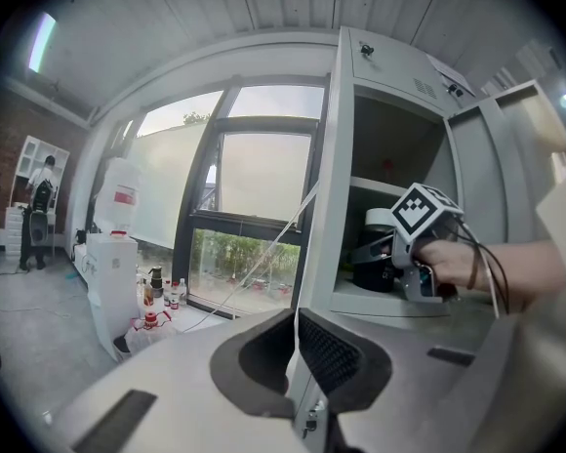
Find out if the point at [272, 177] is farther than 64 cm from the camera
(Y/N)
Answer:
Y.
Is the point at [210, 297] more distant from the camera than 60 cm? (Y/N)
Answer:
Y.
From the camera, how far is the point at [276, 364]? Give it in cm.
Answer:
That's 7.3 cm.
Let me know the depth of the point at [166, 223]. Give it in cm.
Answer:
About 115.9 cm.
